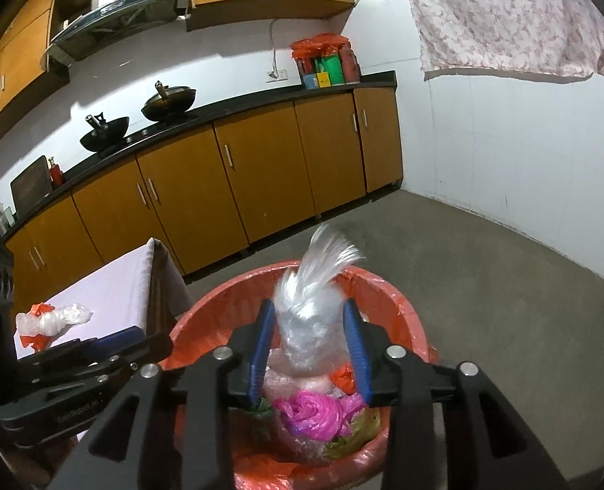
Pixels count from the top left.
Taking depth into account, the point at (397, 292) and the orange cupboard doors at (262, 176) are 41 in apart.
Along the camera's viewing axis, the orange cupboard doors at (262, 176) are 46 in out.
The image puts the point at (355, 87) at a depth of 46 in.
